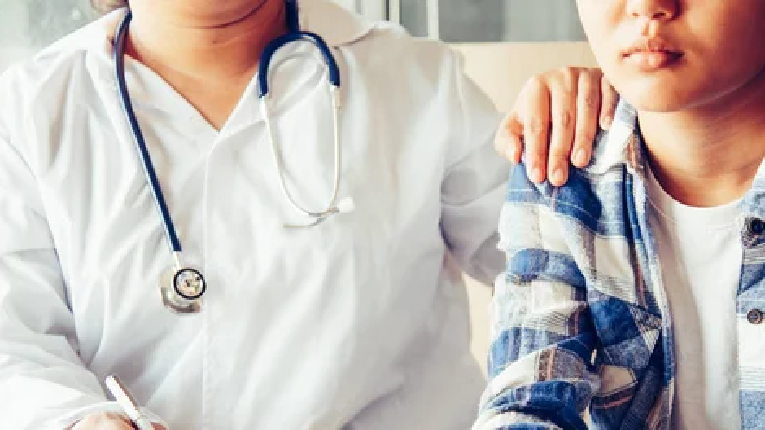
What depth would a depth sensor at the camera report for the white lab coat sleeve at <472, 178> in m? Digits only.

1.58

I'm wondering how far the white lab coat sleeve at <472, 178> is from the stethoscope tubing at <140, 139>. (Unit: m) Digits only.

0.29

